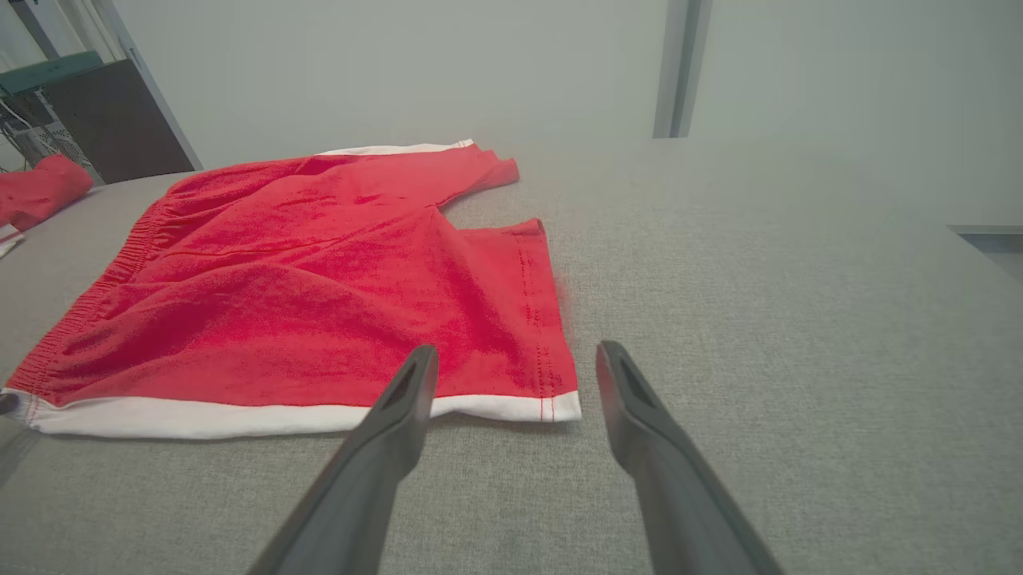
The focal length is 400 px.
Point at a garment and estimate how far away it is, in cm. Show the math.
Location: (296, 268)
Endpoints: (75, 302), (552, 279)
Apparent span = sqrt((552 - 75)^2 + (302 - 279)^2) = 478 px
True span: about 28.6 cm
Distance = focal length * true span / apparent span = 400 * 28.6 / 478 = 23.9 cm
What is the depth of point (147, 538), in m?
0.168
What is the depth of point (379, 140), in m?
0.775
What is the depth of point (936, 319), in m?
0.204
